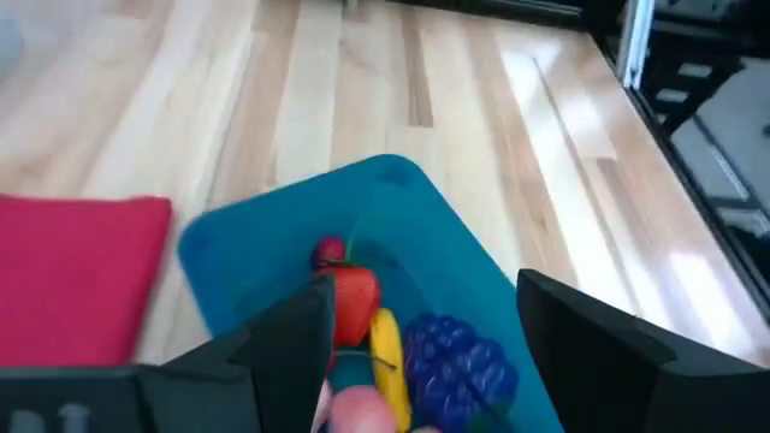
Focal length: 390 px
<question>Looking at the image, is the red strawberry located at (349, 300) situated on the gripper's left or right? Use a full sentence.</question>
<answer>With the gripper as reference, the red strawberry located at (349, 300) sits to the left.</answer>
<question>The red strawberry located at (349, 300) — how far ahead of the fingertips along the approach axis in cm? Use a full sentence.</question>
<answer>Moving straight along its axis, the tool tip reaches the level of the red strawberry located at (349, 300) after 7.6 centimeters.</answer>
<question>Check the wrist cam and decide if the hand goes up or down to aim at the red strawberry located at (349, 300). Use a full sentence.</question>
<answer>In image space, the end effector points at the red strawberry located at (349, 300) after moving down.</answer>
